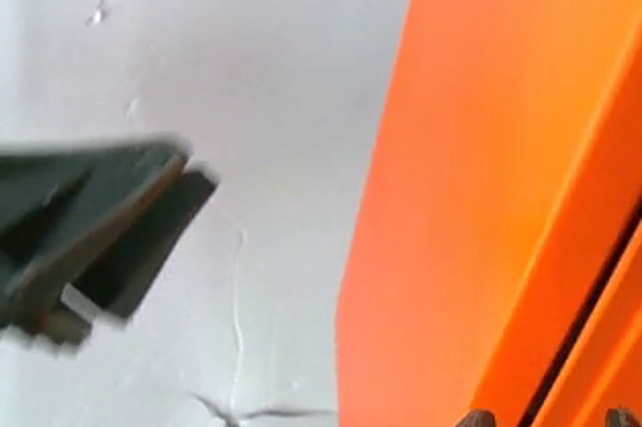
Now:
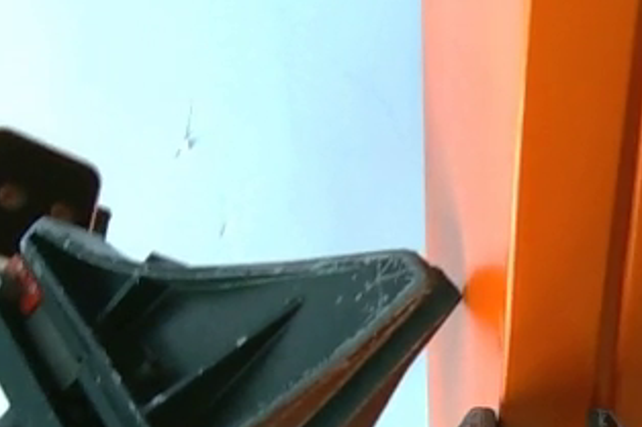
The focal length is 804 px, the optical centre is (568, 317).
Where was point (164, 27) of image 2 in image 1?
out of view
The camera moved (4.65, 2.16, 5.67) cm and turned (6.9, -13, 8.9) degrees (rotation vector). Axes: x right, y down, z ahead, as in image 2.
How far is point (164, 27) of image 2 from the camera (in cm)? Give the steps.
In image 1: out of view, so can't triangulate
Depth by eye ≈ 44.2 cm
